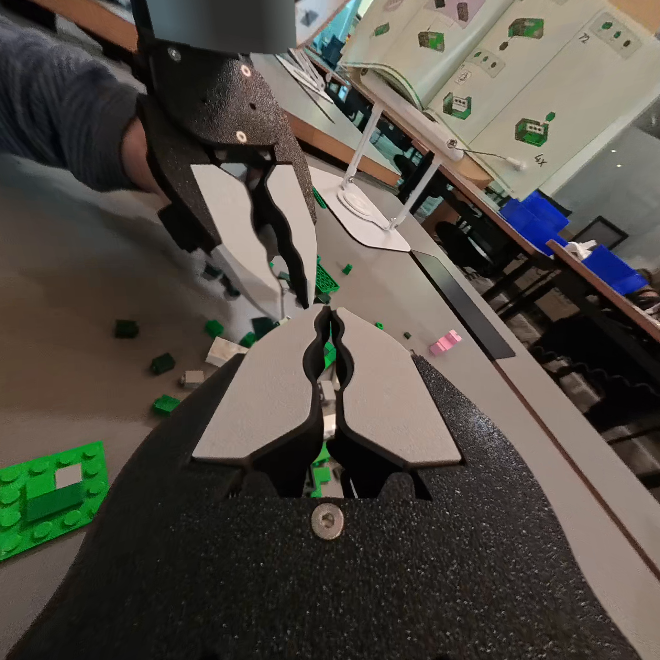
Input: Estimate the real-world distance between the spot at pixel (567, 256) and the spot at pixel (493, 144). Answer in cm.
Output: 134.0 centimetres
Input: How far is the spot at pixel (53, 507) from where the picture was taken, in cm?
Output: 10.8 centimetres
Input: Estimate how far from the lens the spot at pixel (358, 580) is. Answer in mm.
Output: 43 millimetres
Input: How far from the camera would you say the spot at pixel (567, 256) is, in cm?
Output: 132.3 centimetres
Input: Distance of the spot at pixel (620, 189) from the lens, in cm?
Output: 271.7 centimetres
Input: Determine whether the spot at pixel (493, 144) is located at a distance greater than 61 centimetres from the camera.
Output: No
